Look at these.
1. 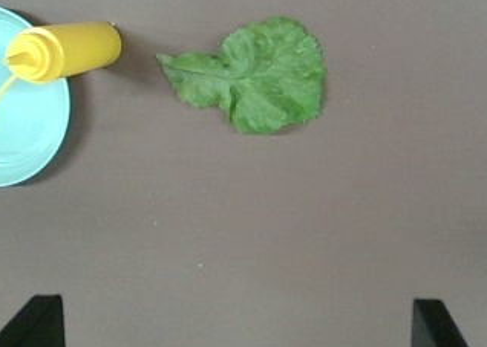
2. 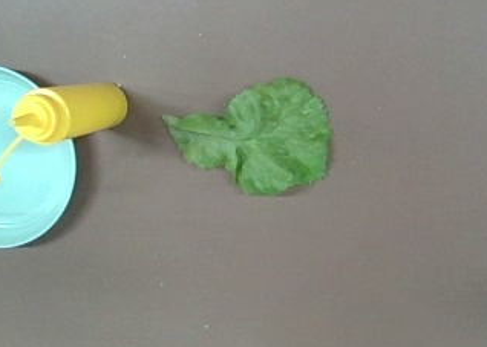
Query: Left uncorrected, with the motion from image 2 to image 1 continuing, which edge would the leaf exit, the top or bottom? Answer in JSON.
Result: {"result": "top"}
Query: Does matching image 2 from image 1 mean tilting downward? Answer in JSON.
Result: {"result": "no"}
